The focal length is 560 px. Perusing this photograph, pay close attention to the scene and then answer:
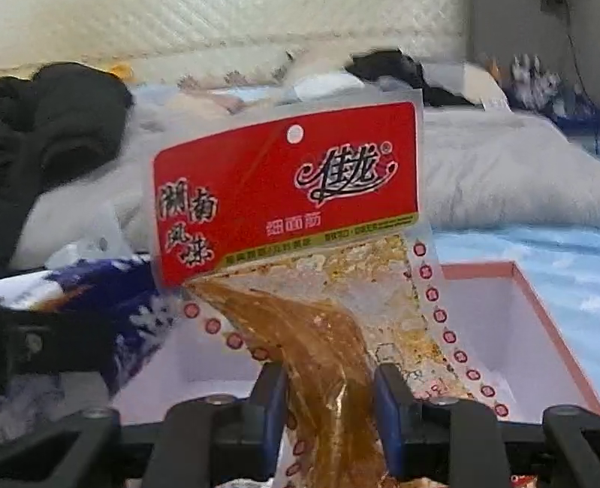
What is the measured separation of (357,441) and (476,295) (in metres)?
0.361

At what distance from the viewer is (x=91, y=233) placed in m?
0.695

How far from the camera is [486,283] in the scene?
45.7 cm

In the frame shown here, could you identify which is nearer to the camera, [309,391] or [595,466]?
[595,466]

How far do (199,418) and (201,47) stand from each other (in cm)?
191.2

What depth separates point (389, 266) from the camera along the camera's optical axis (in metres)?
0.162

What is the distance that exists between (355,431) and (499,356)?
391 millimetres

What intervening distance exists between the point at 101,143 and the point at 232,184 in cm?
69.6

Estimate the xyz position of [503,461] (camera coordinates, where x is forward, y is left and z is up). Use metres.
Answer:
(0.072, -0.029, -0.031)

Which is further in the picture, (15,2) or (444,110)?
(15,2)

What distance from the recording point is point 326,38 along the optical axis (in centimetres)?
184.2

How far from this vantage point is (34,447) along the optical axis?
8.0cm

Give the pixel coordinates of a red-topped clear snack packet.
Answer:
[287, 188]

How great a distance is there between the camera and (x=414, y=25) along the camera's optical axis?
6.024 ft

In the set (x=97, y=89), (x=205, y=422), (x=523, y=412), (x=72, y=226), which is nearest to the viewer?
(x=205, y=422)

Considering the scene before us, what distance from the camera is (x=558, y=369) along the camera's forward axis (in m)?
0.347

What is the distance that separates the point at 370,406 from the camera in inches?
5.15

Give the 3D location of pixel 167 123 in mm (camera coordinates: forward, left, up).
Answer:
(1008, 248, 224)
